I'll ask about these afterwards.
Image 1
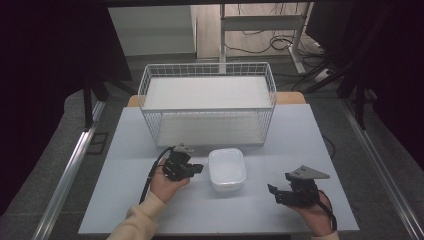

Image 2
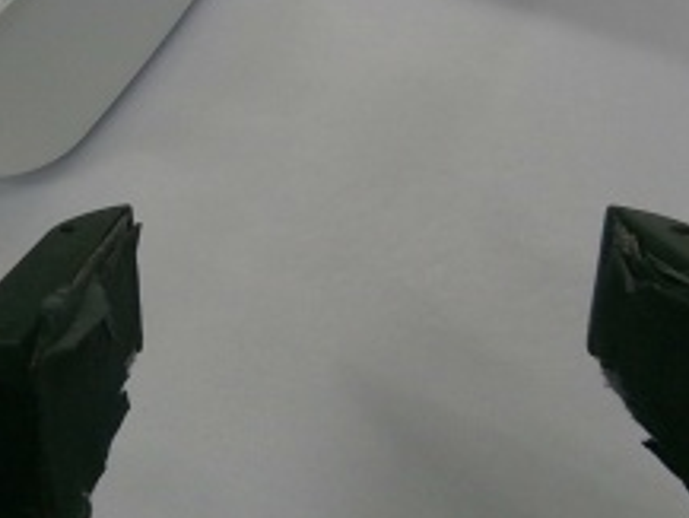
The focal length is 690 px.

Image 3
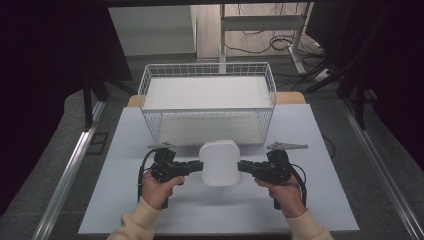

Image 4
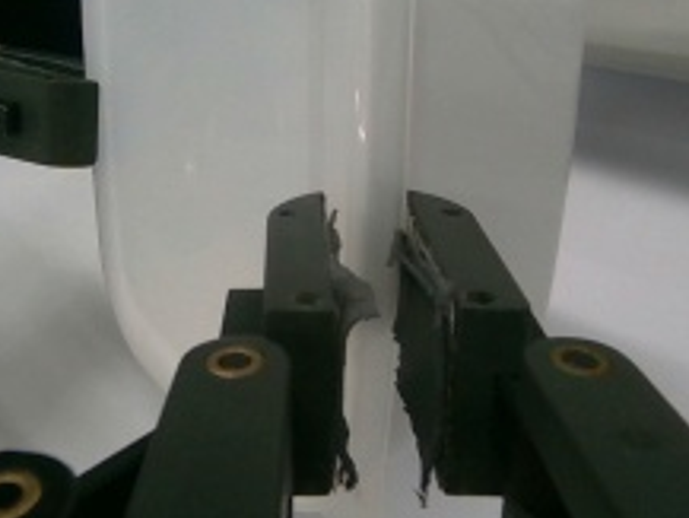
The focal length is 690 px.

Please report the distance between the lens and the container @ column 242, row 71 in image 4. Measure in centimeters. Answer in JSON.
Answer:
{"estimate_cm": 14.4}
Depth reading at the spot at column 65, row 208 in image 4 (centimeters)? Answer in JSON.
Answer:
{"estimate_cm": 41.0}
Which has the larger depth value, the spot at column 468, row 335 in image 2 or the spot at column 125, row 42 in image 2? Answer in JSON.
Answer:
{"estimate": "spot at column 125, row 42 in image 2"}
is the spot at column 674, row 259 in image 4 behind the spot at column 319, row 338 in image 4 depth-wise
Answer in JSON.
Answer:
{"estimate": true}
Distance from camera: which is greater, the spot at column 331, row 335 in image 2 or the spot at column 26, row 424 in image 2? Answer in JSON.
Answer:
{"estimate": "spot at column 331, row 335 in image 2"}
